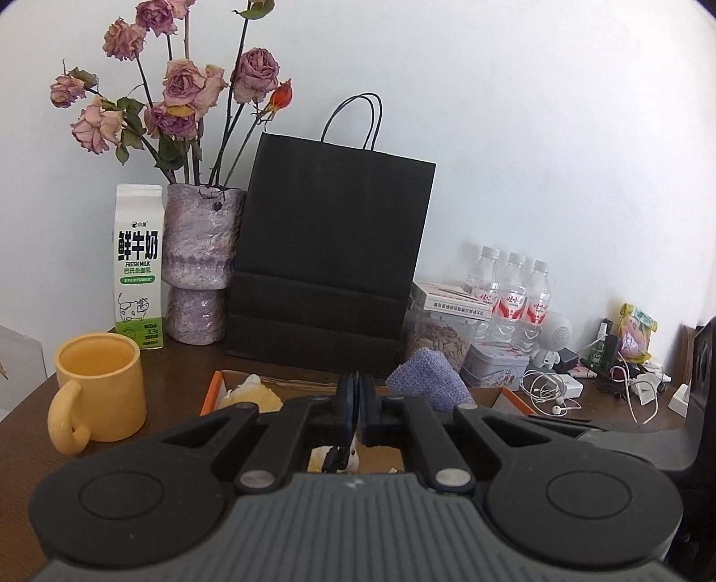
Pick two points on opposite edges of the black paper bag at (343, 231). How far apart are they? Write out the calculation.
True size: about 24.9 cm
Edges: (244, 212), (419, 247)
Apparent size = sqrt((419 - 244)^2 + (247 - 212)^2) = 178 px
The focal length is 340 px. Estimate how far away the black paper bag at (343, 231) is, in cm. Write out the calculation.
Depth = focal length * true size / apparent size = 340 * 24.9 / 178 = 47.6 cm
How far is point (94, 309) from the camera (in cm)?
54.3
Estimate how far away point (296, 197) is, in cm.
44.1
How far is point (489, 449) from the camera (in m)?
0.067
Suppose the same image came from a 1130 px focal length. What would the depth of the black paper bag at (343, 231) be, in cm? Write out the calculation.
Depth = focal length * true size / apparent size = 1130 * 24.9 / 178 = 158.1 cm
